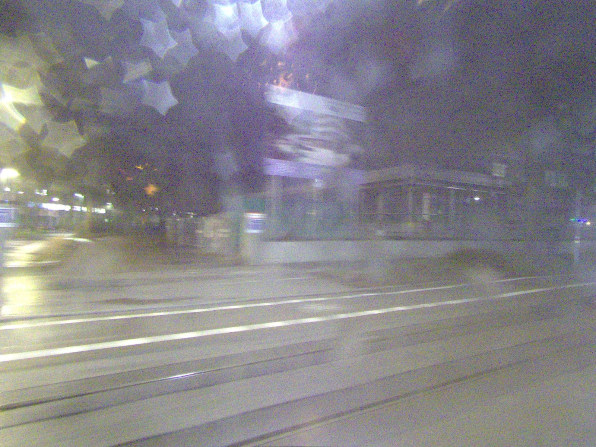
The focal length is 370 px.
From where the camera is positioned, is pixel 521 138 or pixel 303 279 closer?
pixel 303 279

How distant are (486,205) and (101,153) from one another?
4005 centimetres

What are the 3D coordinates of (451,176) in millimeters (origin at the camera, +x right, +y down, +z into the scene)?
(12156, -3575, 29051)

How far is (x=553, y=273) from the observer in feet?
40.8

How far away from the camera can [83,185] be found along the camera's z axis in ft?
114

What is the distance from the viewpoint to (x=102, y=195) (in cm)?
4085

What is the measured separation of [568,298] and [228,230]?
11837 mm

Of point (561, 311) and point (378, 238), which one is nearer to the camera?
point (561, 311)

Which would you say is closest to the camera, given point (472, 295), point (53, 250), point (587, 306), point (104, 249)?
point (587, 306)

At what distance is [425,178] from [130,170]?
99.4 ft

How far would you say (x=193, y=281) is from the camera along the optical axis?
9.91 metres

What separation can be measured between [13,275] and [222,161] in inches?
1235

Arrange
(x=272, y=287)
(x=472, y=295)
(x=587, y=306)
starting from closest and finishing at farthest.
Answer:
(x=587, y=306) → (x=472, y=295) → (x=272, y=287)

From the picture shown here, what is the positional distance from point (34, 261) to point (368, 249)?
12.4 meters

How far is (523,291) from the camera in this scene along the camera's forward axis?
8928 mm

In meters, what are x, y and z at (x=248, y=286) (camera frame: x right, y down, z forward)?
(-1.26, 1.53, 9.31)

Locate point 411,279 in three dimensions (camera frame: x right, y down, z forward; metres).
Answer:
(3.48, 1.66, 11.26)

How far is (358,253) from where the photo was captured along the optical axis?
53.4 ft

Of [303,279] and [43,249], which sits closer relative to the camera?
[303,279]

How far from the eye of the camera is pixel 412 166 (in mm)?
26592

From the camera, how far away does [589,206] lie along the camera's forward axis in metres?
43.4

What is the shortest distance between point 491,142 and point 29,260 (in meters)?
17.6

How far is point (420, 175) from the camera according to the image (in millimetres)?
27339
